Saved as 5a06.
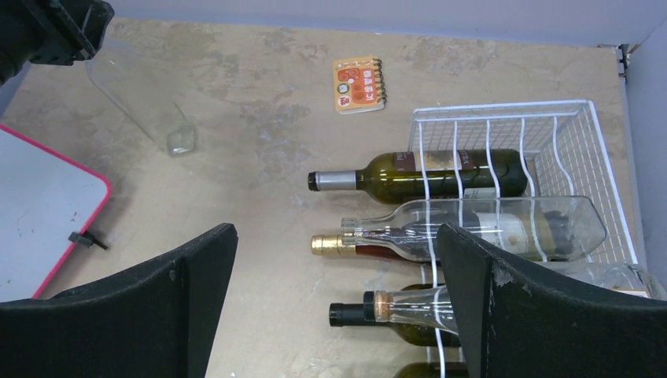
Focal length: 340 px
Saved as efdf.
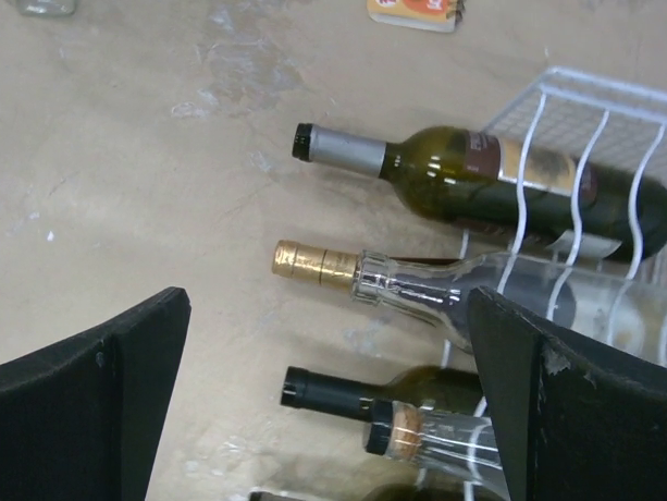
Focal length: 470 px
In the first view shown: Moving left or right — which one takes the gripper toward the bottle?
right
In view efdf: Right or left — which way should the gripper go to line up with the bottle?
right
